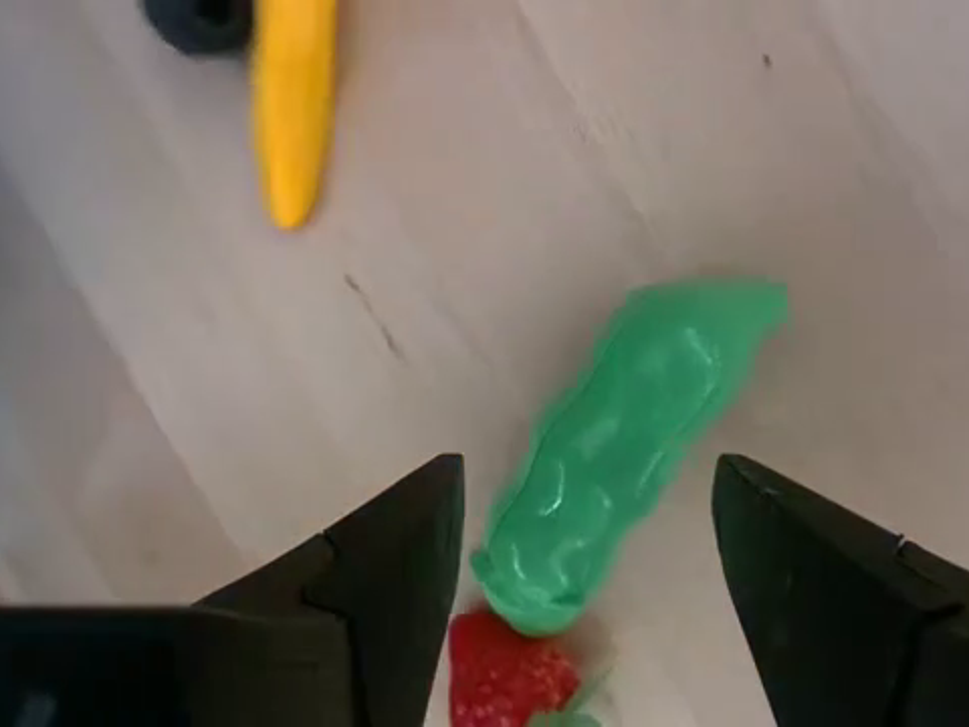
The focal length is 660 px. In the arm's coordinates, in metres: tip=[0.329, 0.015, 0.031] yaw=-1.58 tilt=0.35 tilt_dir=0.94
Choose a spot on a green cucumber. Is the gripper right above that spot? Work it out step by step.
Green cucumber: pixel (620, 455)
Where the gripper would land: (606, 466)
Error right in the image ≈ 0.003 m
Error up in the image ≈ 0.003 m
Image right, in the arm's axes = (cos(yaw), sin(yaw)) = (cos(-1.58), sin(-1.58)) = (-0.009, -1.000)
Image up, in the arm's axes = (-sin(yaw), cos(yaw)) = (1.000, -0.009)
Move = error right × image right + error up × image up = 0.003 × (-0.009, -1.000) + 0.003 × (1.000, -0.009) = (0.003, -0.003) m
Goal = tip + move = (0.329, 0.015) + (0.003, -0.003) = (0.332, 0.012) m
Distance to move = √(0.003² + (-0.003)²) = 0.004 m
Lined up (within 0.02 m)? 0.004 < 0.02, so yes
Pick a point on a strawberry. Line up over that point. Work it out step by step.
Strawberry: pixel (509, 671)
Where the gripper would land: (606, 466)
Error right in the image ≈ -0.021 m
Error up in the image ≈ -0.048 m
Image right, in the arm's axes = (cos(yaw), sin(yaw)) = (cos(-1.58), sin(-1.58)) = (-0.009, -1.000)
Image up, in the arm's axes = (-sin(yaw), cos(yaw)) = (1.000, -0.009)
Move = error right × image right + error up × image up = -0.021 × (-0.009, -1.000) + (-0.048) × (1.000, -0.009) = (-0.048, 0.021) m
Goal = tip + move = (0.329, 0.015) + (-0.048, 0.021) = (0.281, 0.036) m
Distance to move = √((-0.048)² + 0.021²) = 0.052 m
Lined up before the move (within 0.02 m)? 0.052 ≥ 0.02, so no
